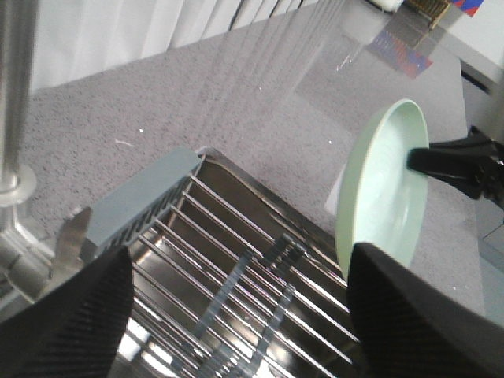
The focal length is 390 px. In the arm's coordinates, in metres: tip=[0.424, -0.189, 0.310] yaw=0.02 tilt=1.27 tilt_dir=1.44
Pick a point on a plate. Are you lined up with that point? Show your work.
Plate: pixel (382, 198)
Where the gripper would land if lowered straight down: below the image
Error right in the image ≈ 0.198 m
Error up in the image ≈ 0.200 m
Image right, in the arm's axes = (cos(yaw), sin(yaw)) = (cos(0.02), sin(0.02)) = (1.000, 0.020)
Image up, in the arm's axes = (-sin(yaw), cos(yaw)) = (-0.020, 1.000)
Move = error right * image right + error up * image up = 0.198 * (1.000, 0.020) + 0.200 * (-0.020, 1.000) = (0.194, 0.204) m
Target = tip + move = (0.424, -0.189) + (0.194, 0.204) = (0.618, 0.015) m
Length of the move = sqrt(0.194^2 + 0.204^2) = 0.282 m
Lined up (within 0.02 m)? 0.282 >= 0.02, so no
